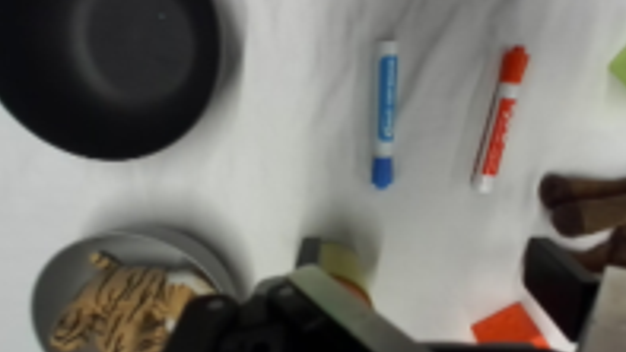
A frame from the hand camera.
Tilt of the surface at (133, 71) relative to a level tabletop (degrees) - 1°
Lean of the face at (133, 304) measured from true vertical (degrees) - 60°
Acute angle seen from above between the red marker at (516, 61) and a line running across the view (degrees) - 82°
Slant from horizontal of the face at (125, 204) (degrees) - 0°
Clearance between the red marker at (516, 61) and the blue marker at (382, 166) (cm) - 7.1 cm
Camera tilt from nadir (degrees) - 14°
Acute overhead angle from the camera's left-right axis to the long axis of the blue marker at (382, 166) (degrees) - 90°
